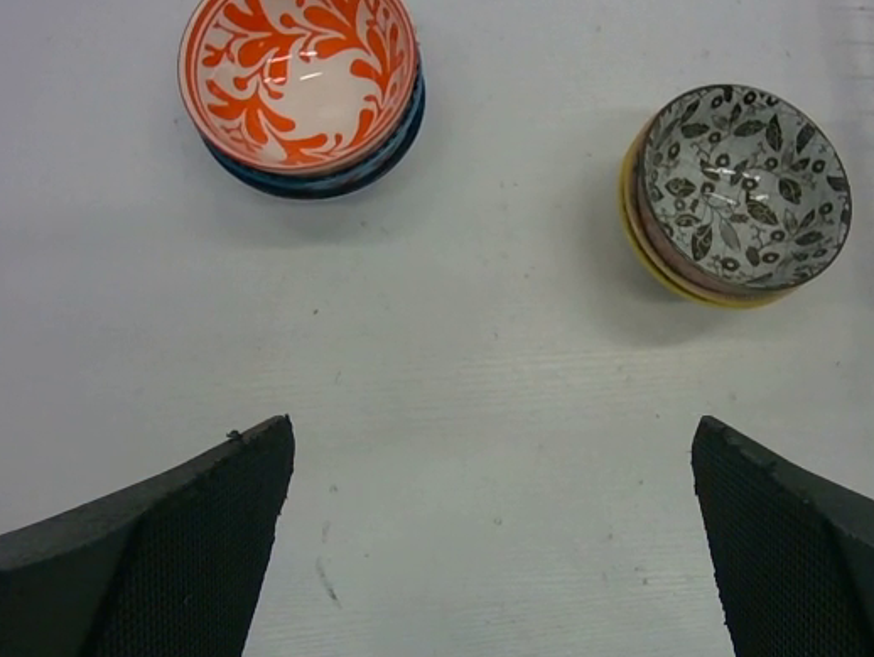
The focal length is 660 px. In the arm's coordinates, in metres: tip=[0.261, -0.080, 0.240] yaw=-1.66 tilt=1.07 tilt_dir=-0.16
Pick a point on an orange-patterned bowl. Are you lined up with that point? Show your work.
Orange-patterned bowl: at (299, 48)
Spot straight below the gripper: (451, 488)
Gap right in the picture: about -0.090 m
Gap up in the picture: about 0.233 m
Picture right, in the arm's axes = (cos(yaw), sin(yaw)) = (cos(-1.66), sin(-1.66)) = (-0.089, -0.996)
Picture up, in the arm's axes = (-sin(yaw), cos(yaw)) = (0.996, -0.089)
Move = gap right * picture right + gap up * picture up = -0.090 * (-0.089, -0.996) + 0.233 * (0.996, -0.089) = (0.240, 0.069) m
Goal = tip + move = (0.261, -0.080) + (0.240, 0.069) = (0.501, -0.011) m
Length of the move = sqrt(0.240^2 + 0.069^2) = 0.250 m
Lined up (within 0.02 m)? 0.250 >= 0.02, so no
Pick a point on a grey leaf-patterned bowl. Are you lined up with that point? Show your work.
Grey leaf-patterned bowl: at (744, 183)
Spot straight below the gripper: (451, 488)
Gap right in the picture: about 0.167 m
Gap up in the picture: about 0.176 m
Picture right, in the arm's axes = (cos(yaw), sin(yaw)) = (cos(-1.66), sin(-1.66)) = (-0.089, -0.996)
Picture up, in the arm's axes = (-sin(yaw), cos(yaw)) = (0.996, -0.089)
Move = gap right * picture right + gap up * picture up = 0.167 * (-0.089, -0.996) + 0.176 * (0.996, -0.089) = (0.160, -0.182) m
Goal = tip + move = (0.261, -0.080) + (0.160, -0.182) = (0.421, -0.262) m
Length of the move = sqrt(0.160^2 + (-0.182)^2) = 0.242 m
Lined up (within 0.02 m)? 0.242 >= 0.02, so no
